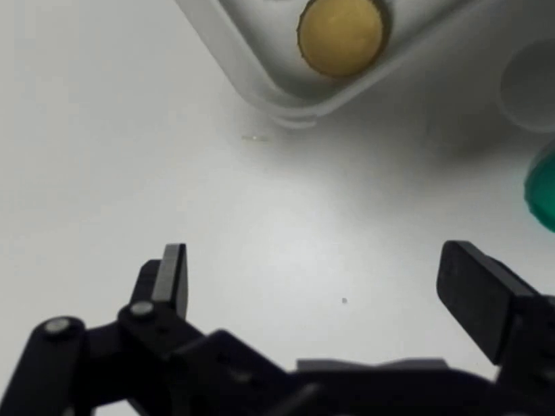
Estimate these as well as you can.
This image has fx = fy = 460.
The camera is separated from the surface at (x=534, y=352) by 0.10 m.
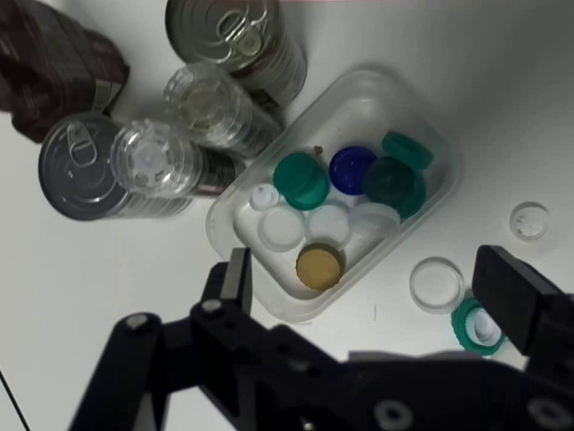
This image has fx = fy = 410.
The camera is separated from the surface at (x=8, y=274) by 0.41 m.
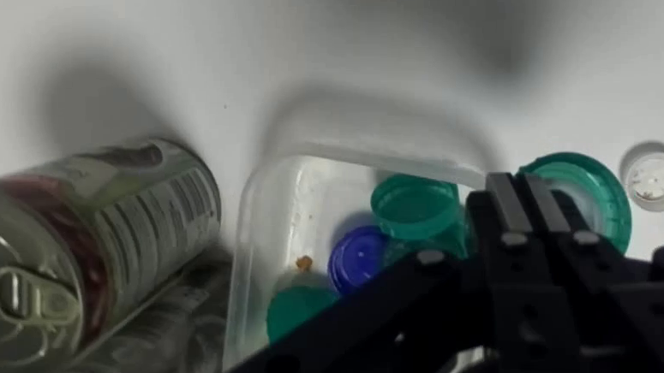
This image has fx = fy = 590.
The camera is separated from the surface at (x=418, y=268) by 0.12 m.
